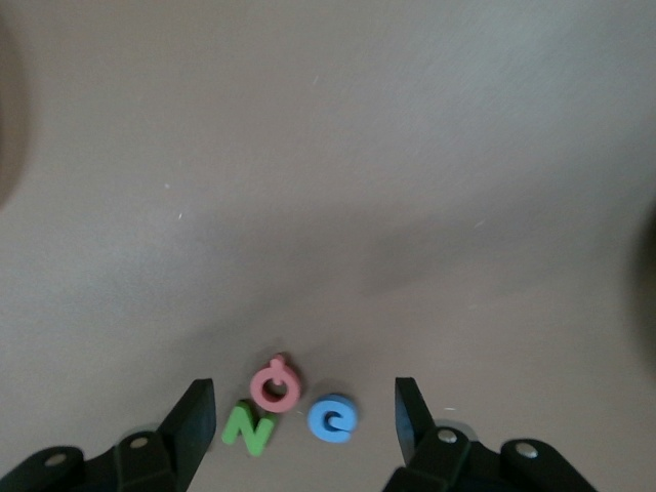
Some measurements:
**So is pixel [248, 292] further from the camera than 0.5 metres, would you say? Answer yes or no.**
no

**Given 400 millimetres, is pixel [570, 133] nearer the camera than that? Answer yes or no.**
yes

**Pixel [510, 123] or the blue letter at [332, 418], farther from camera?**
My answer is the blue letter at [332, 418].

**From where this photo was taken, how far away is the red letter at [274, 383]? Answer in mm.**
Around 270 millimetres.

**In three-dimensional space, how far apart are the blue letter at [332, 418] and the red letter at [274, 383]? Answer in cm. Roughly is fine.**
It comes to 5 centimetres.

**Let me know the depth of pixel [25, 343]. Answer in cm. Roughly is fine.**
The camera is 28 centimetres from pixel [25, 343].

